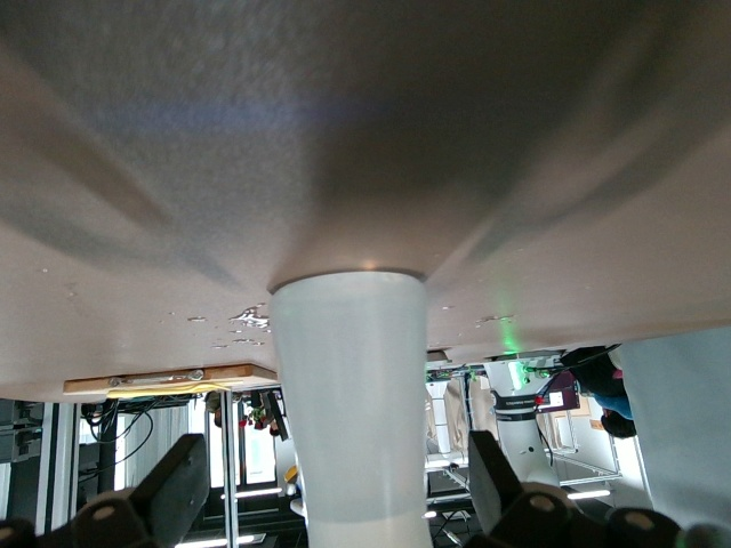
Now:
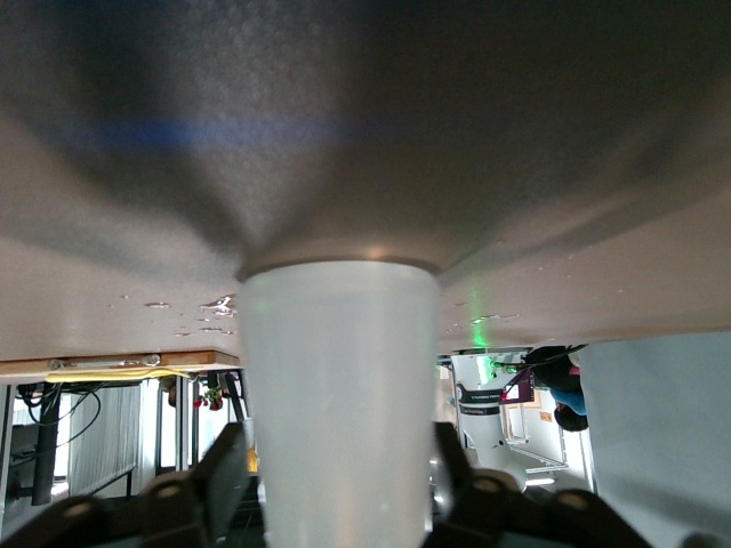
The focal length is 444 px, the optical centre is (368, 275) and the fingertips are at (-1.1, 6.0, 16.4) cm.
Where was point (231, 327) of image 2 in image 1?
[260, 338]
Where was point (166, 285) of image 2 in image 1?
[202, 300]
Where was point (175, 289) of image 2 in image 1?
[210, 303]
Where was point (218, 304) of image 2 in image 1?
[245, 315]
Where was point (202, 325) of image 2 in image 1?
[235, 337]
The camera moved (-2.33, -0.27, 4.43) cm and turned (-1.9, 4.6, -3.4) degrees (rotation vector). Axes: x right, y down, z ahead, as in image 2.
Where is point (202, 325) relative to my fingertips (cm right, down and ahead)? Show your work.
In image 1: (235, 337)
Lens distortion: small
Corrected for the turn = (235, 337) rotated by (1.9, -4.6, 3.4) degrees = (193, 314)
Disparity in y = 314 - 325 = -11 px
Pixels from centre = 314 - 275 = 39 px
Depth = (focal length * move down - pixels from centre * move ahead) / disparity = (444 * (-0.27) - 39 * 4.43) / (-11) = (-119.88 - 172.77) / (-11) = -292.65 / (-11) = 26.6 cm
Right of the camera = (x - centre x) * depth / focal length = (202 - 368) * 26.6 / 444 = -9.9 cm
Down from the camera = (y - centre y) * depth / focal length = (325 - 275) * 26.6 / 444 = 3.0 cm
From the fingertips = (right, down, depth) - fingertips = (-9.9, 3.0, 26.6) - (-1.1, 6.0, 16.4) = (-8.8, -3.0, 10.2) cm
Between the fingers? no
